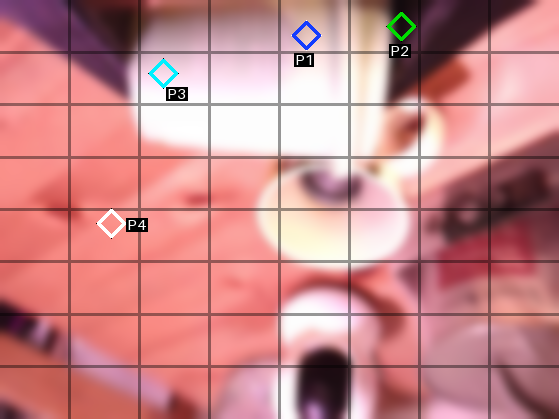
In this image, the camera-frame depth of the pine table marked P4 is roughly 499 mm.
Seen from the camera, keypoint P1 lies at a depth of 104 mm.
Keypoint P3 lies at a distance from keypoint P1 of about 25 mm.
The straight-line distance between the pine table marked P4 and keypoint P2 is 418 mm.
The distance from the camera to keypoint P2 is 111 mm.
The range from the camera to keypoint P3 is 111 mm.
